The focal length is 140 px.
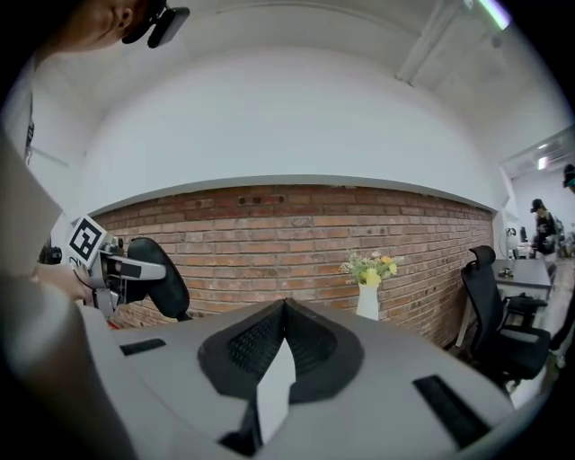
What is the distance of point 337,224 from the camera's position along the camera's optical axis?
2.086 ft

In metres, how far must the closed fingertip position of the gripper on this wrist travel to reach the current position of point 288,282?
0.53

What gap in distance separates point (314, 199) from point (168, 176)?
0.73m

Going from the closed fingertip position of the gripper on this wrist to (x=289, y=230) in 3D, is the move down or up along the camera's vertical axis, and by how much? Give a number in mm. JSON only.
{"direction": "up", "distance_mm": 63}

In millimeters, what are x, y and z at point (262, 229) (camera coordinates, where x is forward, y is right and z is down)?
(627, -110, -14)

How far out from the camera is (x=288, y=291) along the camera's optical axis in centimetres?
59.9

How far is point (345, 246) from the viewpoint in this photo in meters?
0.62

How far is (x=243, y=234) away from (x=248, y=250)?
0.07 meters

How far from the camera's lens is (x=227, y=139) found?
1.725ft

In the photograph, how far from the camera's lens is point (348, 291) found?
60.1cm

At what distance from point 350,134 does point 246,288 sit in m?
0.90

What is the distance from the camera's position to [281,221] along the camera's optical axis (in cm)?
63.2

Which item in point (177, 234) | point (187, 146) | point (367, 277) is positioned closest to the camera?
point (367, 277)

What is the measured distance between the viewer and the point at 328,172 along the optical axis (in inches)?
20.29

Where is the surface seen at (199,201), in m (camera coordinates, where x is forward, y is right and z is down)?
(0.635, -0.460, -0.163)

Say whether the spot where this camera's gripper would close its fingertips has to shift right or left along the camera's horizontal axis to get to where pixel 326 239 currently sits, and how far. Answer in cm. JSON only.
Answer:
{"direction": "right", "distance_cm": 19.7}

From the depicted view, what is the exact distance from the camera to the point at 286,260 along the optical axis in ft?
2.01

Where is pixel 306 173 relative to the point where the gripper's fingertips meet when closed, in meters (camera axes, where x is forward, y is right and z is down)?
(0.406, 0.088, -0.288)

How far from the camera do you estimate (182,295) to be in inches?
7.97

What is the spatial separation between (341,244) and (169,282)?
0.64 m

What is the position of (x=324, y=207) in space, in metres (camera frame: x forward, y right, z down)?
(0.643, 0.187, -0.125)

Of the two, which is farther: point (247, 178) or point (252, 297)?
point (252, 297)

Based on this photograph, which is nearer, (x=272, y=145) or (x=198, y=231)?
(x=272, y=145)

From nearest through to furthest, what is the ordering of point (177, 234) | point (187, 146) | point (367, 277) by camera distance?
point (367, 277) < point (187, 146) < point (177, 234)

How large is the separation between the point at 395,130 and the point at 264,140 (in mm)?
764

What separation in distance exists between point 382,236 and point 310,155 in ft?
1.79

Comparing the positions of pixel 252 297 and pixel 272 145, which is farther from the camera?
pixel 252 297
